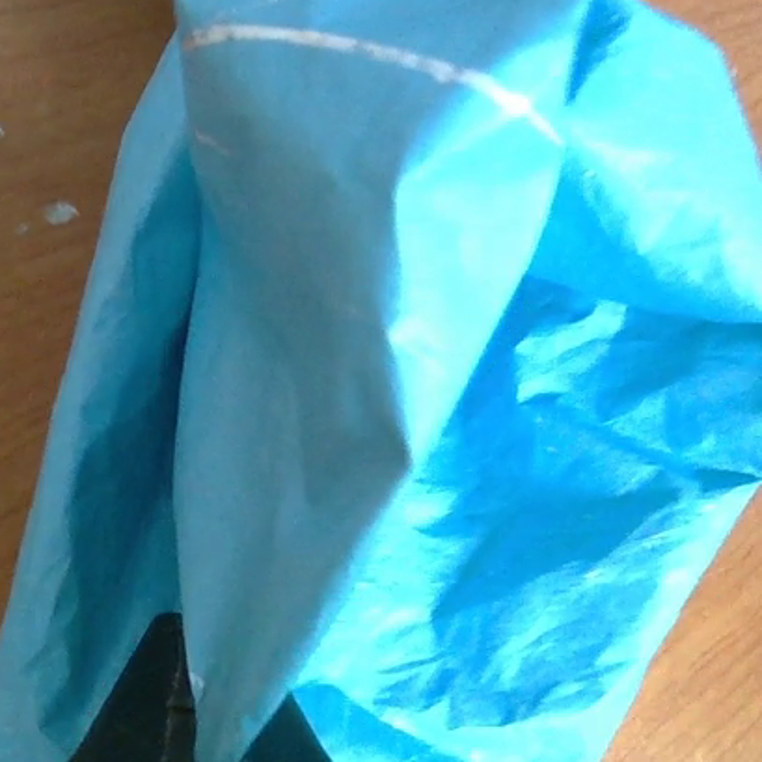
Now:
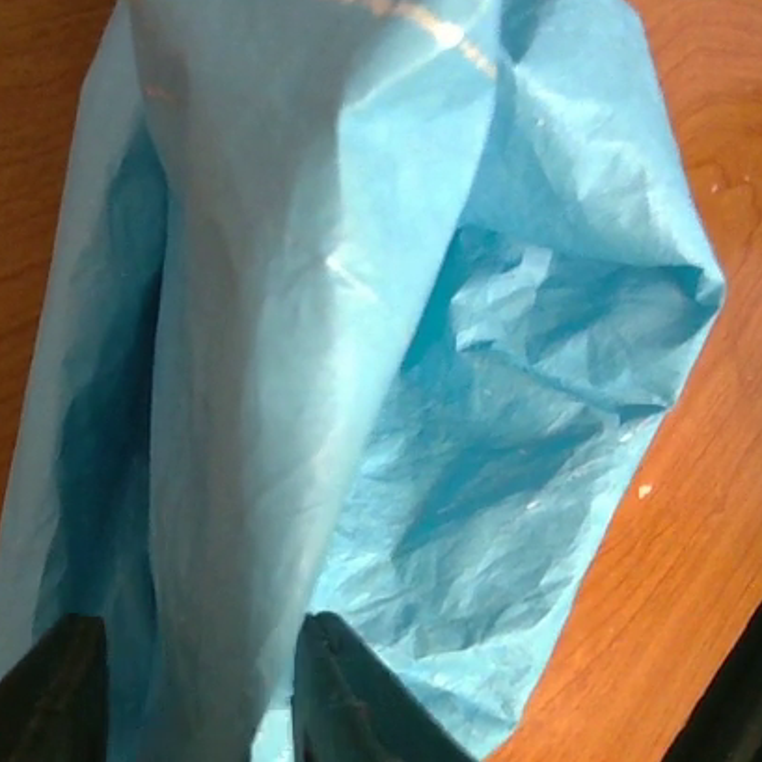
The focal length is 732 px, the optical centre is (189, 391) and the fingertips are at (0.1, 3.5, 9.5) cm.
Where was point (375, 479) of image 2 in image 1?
[422, 532]
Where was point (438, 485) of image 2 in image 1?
[490, 544]
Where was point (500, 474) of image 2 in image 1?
[559, 537]
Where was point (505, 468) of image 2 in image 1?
[566, 531]
